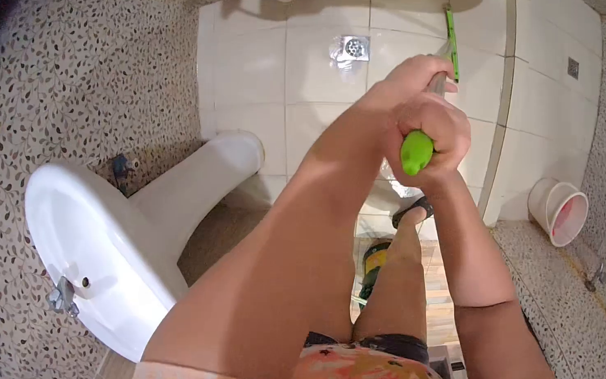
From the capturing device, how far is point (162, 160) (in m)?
0.80

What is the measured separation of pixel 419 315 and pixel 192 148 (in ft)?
3.27

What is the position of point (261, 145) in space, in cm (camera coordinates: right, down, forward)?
(-16.8, -17.5, 99.3)

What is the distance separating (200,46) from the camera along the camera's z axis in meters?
0.88

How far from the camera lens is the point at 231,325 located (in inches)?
4.71

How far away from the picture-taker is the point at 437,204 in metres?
0.23

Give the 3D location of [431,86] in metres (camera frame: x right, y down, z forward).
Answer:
(0.172, -0.149, 0.295)

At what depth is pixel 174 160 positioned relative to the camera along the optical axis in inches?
34.62

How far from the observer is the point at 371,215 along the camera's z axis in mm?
1055

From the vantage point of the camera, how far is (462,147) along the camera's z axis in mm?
172

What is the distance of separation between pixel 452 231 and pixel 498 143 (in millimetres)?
848

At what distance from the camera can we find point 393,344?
1.359 feet

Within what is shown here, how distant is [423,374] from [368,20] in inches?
39.03

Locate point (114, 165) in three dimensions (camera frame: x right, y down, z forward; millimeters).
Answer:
(-547, -84, 572)

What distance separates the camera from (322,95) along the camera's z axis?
90.5cm
